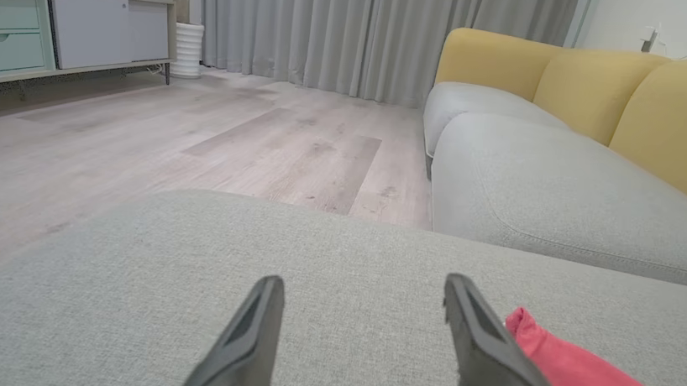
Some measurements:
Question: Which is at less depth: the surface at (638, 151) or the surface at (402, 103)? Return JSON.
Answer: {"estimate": "surface at (638, 151)"}

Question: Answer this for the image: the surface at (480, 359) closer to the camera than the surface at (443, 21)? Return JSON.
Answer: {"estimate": true}

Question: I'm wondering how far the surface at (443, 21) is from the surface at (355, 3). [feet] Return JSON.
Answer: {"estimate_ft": 2.4}

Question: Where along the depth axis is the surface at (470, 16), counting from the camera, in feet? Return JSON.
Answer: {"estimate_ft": 11.2}

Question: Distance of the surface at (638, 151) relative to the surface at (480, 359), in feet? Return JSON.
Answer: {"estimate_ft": 5.0}

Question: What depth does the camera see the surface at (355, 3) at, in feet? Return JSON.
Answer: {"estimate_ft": 11.7}

